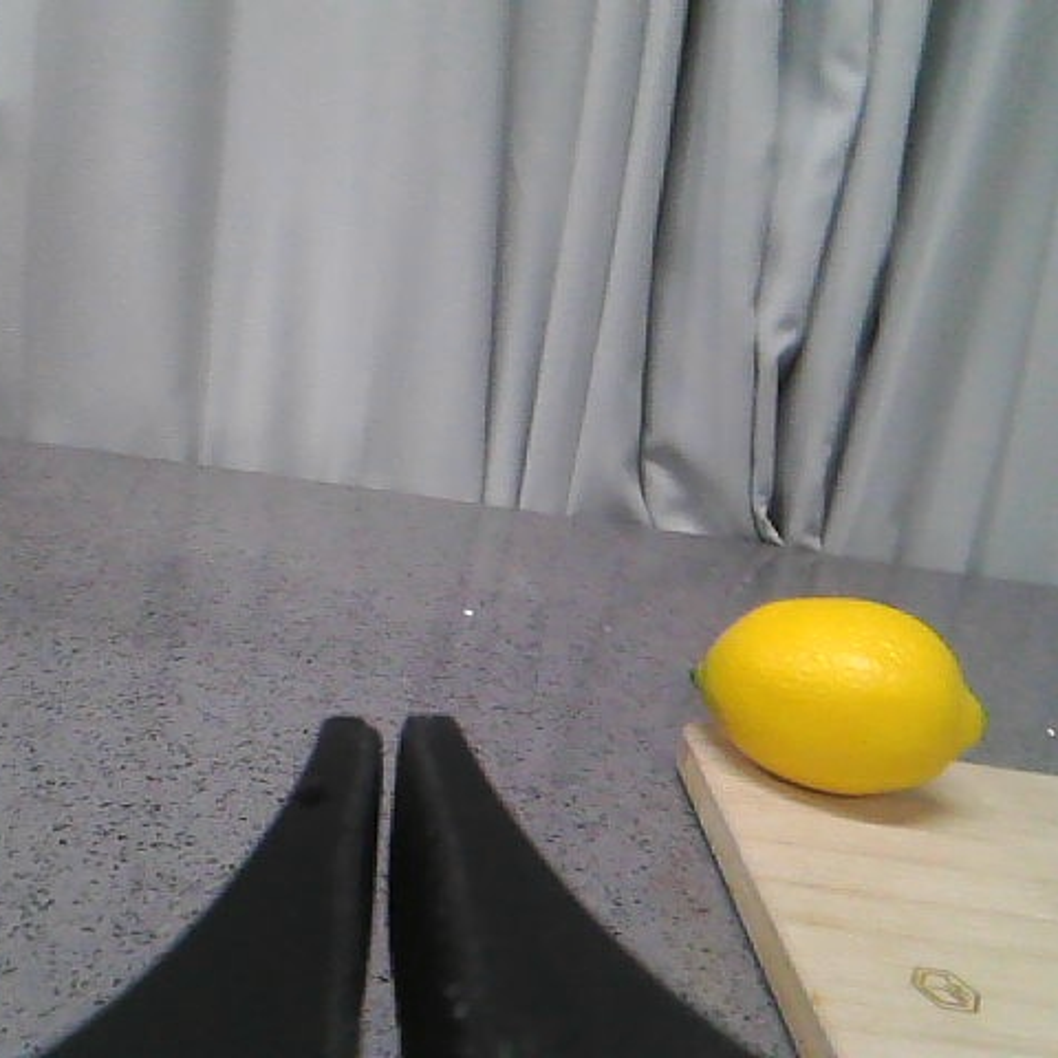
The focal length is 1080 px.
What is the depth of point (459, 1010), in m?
0.065
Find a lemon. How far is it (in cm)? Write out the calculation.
Pixel: (838, 693)
Edges: (748, 754), (935, 634)
Apparent size = √((935 − 748)² + (754 − 634)²) = 222 px
Physical size ≈ 7.4 cm
Distance = focal length × physical size ÷ apparent size = 1080 × 7.4 ÷ 222 = 36.0 cm
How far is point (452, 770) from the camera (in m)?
0.098
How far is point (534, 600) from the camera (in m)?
0.578
